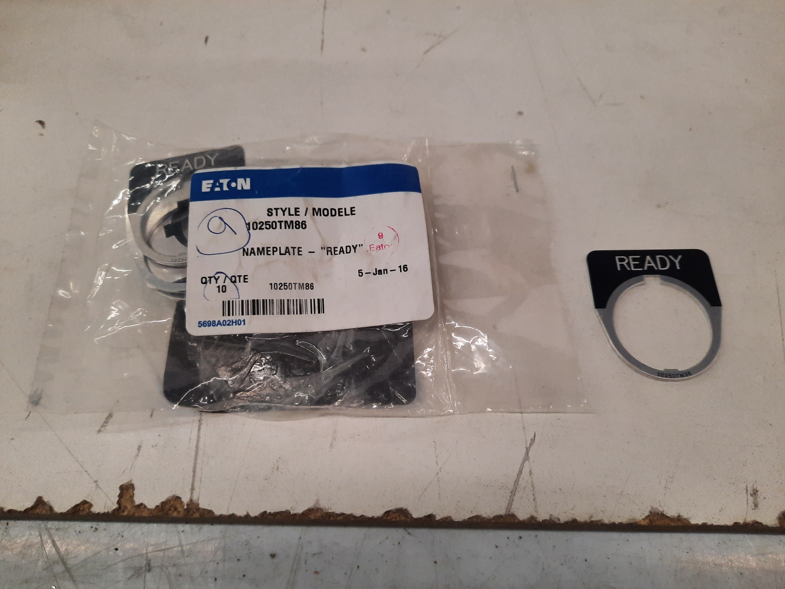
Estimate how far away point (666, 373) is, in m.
0.174
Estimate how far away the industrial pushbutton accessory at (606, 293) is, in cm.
17.7
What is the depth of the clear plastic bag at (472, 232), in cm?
18.3
